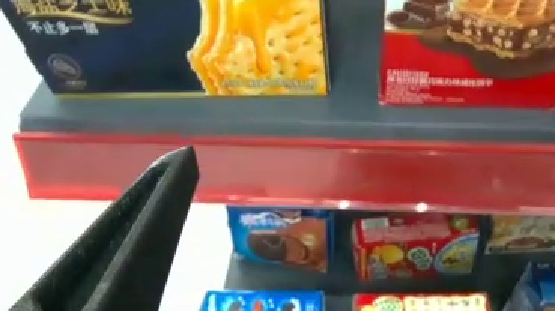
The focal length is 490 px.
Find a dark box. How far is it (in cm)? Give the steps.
Location: (154, 5)
Endpoints: (0, 7), (324, 7)
Size in pixels = 324 - 0 = 324 px
Actual size ~ 15.7 cm
Distance from the camera = focal length * actual size / size in pixels = 490 * 15.7 / 324 = 23.7 cm
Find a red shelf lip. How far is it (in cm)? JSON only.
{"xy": [263, 170], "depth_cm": 27.0}
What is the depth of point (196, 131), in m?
0.264
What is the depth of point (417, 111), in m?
0.263
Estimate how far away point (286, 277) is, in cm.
63.6
